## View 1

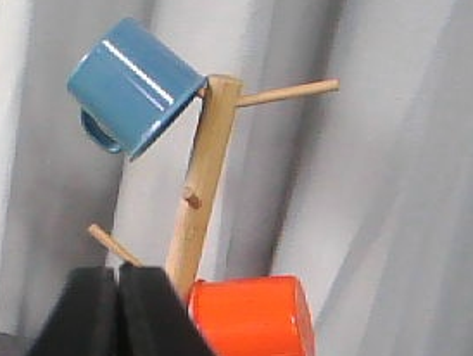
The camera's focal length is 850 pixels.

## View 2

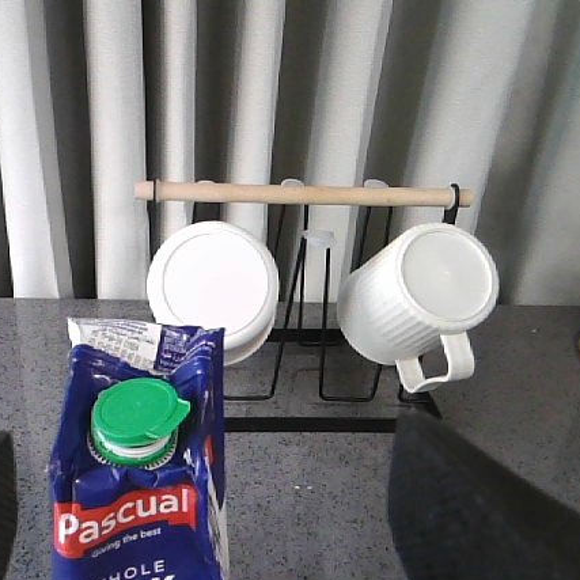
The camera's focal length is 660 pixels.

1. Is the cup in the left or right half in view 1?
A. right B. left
B
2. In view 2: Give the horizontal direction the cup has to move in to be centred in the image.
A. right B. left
B
